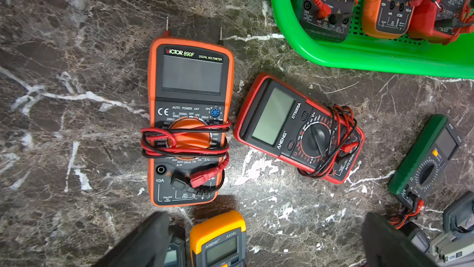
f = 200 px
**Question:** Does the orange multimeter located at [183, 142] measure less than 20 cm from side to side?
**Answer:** Yes

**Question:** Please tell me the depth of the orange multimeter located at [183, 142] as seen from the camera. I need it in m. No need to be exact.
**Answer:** About 0.21 m from the camera.

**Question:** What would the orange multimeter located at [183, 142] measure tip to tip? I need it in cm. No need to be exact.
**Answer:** Looks like 17 cm.

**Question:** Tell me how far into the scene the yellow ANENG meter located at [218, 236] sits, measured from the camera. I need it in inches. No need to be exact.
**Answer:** That's 10 in.

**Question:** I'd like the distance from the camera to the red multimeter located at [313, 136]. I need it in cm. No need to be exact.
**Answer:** I'd estimate 27 cm.

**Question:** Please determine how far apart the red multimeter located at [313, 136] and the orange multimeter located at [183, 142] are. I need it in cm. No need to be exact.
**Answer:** Roughly 16 cm in a straight line.

